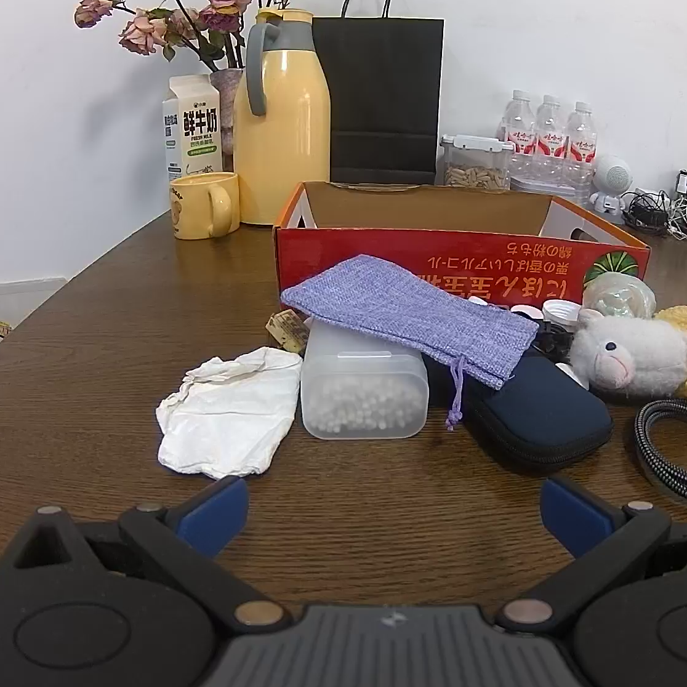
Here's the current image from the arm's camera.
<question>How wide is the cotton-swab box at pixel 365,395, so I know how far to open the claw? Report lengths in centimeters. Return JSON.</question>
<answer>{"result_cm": 6.4}</answer>
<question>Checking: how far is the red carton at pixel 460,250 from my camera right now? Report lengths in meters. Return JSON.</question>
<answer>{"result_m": 0.351}</answer>
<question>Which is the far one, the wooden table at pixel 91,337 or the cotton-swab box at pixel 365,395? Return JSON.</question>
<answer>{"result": "wooden table"}</answer>
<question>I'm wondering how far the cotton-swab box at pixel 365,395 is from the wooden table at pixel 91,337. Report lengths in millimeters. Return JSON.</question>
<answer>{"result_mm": 263}</answer>
